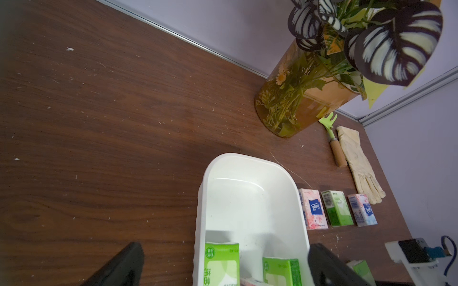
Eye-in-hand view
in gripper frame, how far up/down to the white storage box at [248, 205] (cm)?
11.6 down
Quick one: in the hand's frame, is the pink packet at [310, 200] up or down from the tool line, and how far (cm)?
14.0 down
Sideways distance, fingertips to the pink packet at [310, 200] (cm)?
16.9 to the right
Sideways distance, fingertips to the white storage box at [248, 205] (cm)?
3.5 to the right
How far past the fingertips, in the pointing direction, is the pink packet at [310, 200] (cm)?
19.6
